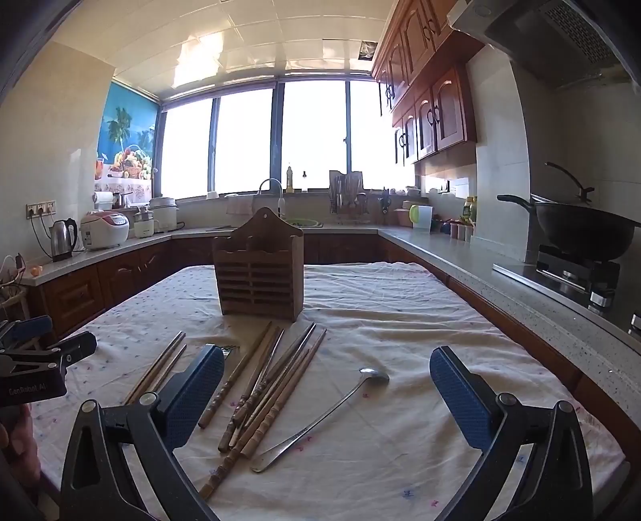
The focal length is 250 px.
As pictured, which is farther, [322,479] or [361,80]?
[361,80]

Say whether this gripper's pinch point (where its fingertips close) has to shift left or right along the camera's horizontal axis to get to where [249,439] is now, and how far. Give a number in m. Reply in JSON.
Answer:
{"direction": "left", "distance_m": 0.063}

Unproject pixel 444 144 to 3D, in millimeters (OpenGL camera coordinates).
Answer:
(588, 650, -1001)

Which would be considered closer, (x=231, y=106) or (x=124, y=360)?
(x=124, y=360)

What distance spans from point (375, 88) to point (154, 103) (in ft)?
7.492

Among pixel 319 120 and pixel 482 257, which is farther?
pixel 319 120

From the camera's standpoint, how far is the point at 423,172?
1.969 m

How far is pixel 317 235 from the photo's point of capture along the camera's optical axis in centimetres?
148.8

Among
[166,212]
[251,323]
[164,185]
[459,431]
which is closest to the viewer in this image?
[459,431]

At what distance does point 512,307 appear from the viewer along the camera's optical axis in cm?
32.2

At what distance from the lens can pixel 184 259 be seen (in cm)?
152.3

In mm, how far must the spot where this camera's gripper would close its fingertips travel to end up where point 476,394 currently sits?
82

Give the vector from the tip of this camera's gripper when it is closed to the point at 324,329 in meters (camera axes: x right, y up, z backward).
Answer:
(-0.003, -0.045, -0.236)

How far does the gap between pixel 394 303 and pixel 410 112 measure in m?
1.564

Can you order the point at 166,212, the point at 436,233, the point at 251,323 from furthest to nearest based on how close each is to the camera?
the point at 166,212, the point at 436,233, the point at 251,323

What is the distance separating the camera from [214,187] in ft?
6.922

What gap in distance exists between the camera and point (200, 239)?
1.487m

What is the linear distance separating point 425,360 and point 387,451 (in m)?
0.148

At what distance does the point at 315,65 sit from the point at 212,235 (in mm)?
1804

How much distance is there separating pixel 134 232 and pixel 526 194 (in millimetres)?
2206

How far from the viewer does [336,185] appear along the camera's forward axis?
175.5cm

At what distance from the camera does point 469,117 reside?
0.762 m

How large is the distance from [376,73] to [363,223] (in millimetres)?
1436

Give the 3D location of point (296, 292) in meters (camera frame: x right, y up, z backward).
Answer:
(-0.048, -0.028, -0.398)

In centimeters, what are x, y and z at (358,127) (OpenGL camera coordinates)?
(30.4, 135.8, -197.0)

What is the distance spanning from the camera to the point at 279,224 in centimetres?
42.4

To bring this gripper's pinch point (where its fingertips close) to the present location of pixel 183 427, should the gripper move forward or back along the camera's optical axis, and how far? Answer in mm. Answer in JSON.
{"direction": "back", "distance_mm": 68}
